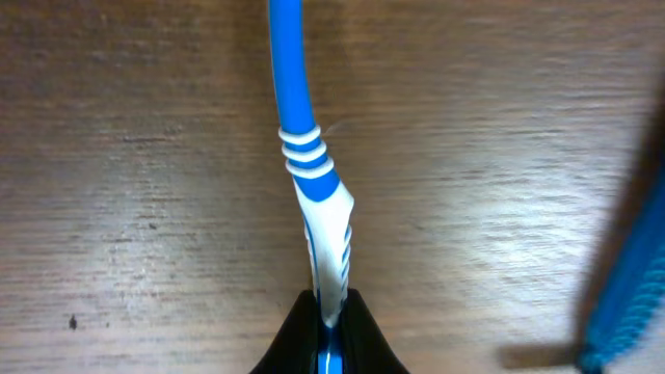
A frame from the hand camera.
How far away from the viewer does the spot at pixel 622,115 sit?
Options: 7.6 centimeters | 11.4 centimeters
7.6 centimeters
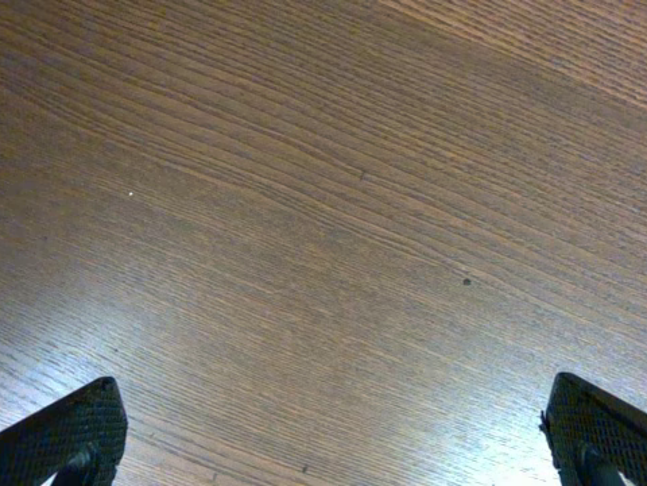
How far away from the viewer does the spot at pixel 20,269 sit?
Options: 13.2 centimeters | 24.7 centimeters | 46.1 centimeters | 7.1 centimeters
24.7 centimeters
